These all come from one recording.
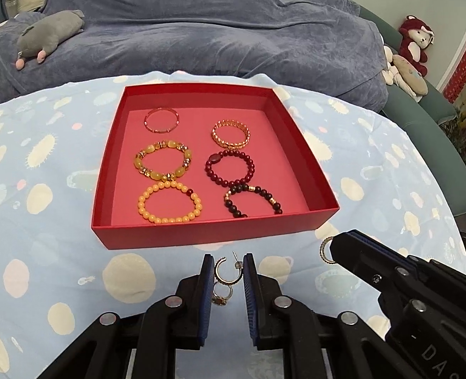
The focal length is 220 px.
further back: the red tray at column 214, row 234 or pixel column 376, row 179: pixel column 376, row 179
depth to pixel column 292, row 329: 6.0 centimetres
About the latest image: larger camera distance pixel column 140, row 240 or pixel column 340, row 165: pixel column 340, row 165
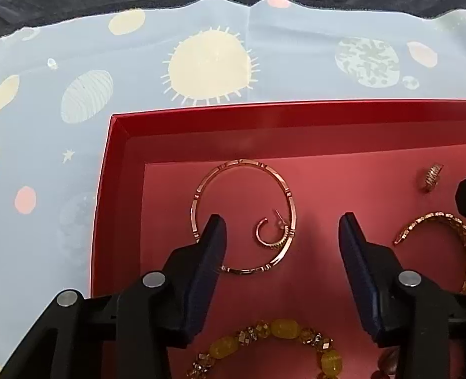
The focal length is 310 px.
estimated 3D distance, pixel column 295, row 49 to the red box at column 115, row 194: 15.7 centimetres
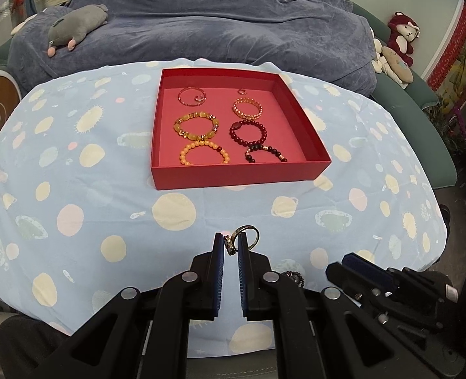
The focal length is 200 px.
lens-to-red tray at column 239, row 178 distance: 25.2 centimetres
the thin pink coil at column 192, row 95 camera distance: 34.9 centimetres
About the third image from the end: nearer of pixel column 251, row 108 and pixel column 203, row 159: pixel column 203, row 159
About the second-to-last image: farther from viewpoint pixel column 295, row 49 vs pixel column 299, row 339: pixel column 295, row 49
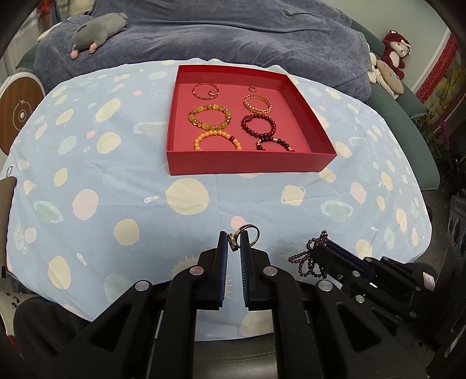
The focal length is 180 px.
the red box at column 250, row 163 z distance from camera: 22.7 centimetres
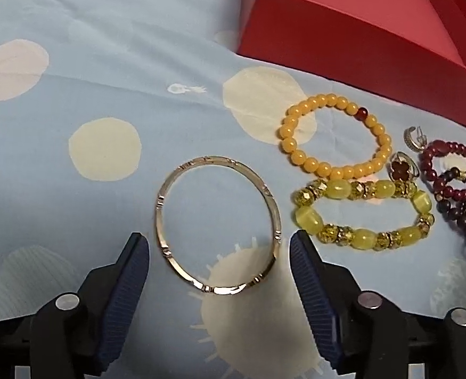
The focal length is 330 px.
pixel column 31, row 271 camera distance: 11.1 centimetres
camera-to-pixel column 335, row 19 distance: 14.6 centimetres
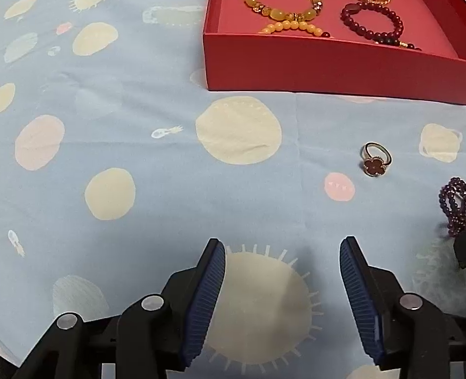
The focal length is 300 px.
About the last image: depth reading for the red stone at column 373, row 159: 17.4 centimetres
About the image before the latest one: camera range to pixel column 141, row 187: 13.7 centimetres
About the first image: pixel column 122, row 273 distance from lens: 17.6 centimetres
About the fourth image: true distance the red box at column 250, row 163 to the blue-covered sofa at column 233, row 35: 90.6 centimetres
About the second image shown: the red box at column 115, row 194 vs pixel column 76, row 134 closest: the red box at column 115, row 194
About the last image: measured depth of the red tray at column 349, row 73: 17.4 centimetres
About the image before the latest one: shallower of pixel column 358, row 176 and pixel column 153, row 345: pixel column 153, row 345
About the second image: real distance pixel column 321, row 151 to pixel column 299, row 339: 10.0 centimetres
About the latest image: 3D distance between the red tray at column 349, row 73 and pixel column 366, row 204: 8.5 centimetres
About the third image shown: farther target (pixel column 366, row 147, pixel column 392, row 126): pixel column 392, row 126
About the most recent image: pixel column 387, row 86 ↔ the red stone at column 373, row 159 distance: 5.8 centimetres
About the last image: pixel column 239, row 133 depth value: 18.6 centimetres
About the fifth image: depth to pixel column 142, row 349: 11.2 centimetres
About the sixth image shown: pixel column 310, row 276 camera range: 15.2 centimetres
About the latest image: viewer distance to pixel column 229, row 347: 13.9 centimetres
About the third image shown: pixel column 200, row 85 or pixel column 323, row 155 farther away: pixel column 200, row 85
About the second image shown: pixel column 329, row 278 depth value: 14.5 centimetres
